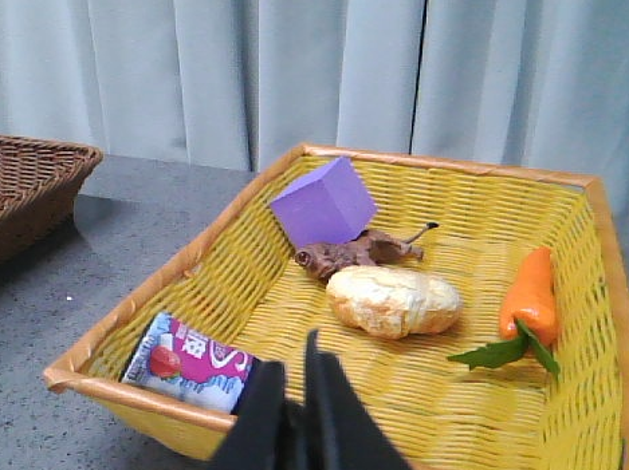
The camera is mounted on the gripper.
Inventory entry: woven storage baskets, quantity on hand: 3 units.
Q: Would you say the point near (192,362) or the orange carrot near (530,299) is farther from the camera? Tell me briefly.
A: The farther one is the orange carrot.
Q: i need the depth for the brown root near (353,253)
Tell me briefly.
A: 537 mm, roughly.
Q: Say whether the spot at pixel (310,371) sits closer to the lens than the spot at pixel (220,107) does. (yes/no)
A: yes
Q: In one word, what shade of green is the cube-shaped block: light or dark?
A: Purple
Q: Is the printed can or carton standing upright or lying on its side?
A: Lying on its side
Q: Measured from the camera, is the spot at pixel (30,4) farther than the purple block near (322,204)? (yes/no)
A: yes
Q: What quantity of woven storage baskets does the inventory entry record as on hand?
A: The inventory entry records 3 units on hand.
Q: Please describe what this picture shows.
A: A yellow woven basket on a grey speckled surface holds several assorted objects, with a dark gripper in the foreground, part of a brown basket at the left and pale curtains behind.
